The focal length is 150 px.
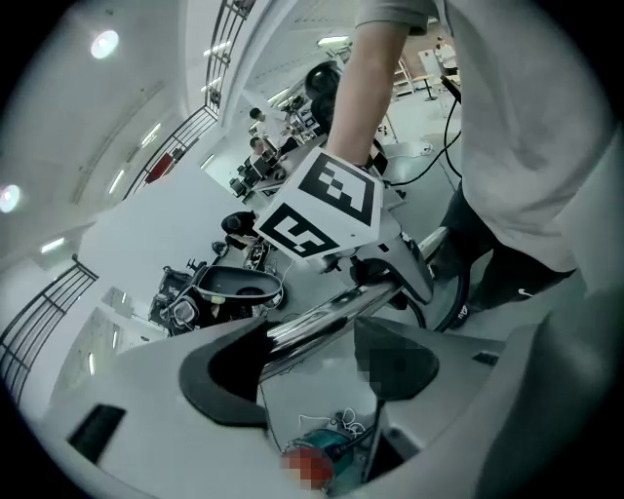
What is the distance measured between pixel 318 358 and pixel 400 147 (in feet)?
8.70

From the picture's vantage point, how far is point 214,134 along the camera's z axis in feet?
12.61

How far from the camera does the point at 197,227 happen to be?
122.55 inches

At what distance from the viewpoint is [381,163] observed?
945mm

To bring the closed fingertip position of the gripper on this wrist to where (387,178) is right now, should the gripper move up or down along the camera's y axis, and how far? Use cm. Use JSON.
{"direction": "up", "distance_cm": 82.9}

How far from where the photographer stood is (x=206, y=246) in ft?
10.90

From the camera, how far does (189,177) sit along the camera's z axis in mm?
2770

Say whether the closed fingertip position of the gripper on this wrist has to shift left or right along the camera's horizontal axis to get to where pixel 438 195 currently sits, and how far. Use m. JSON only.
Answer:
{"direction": "right", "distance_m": 1.119}

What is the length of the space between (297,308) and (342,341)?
0.53 m

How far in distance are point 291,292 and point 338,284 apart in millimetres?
532

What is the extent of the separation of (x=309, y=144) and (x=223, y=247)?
10.599 ft

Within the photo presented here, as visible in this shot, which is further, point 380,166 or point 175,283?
point 175,283

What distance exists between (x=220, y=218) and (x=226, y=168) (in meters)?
3.04

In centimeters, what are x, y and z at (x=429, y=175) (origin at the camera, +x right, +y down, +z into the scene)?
(119.8, -71.9, 117.6)

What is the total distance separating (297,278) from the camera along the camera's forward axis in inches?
60.13

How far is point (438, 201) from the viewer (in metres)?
1.01

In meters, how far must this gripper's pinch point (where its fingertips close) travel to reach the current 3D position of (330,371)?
1.11

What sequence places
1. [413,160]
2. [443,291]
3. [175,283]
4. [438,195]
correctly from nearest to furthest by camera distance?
[443,291]
[438,195]
[413,160]
[175,283]

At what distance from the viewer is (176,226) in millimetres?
2794

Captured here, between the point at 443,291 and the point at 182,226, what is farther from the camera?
the point at 182,226

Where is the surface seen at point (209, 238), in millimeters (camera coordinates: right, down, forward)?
(-2615, -214, 3343)

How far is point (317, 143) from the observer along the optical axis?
1277mm

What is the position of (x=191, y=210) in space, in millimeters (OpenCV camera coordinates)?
(-2902, -890, 2953)

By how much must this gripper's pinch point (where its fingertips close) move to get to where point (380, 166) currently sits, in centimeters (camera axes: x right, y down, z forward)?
(50.5, -65.0, 84.5)

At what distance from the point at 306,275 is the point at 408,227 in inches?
40.68

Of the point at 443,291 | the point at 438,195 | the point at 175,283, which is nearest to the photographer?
the point at 443,291
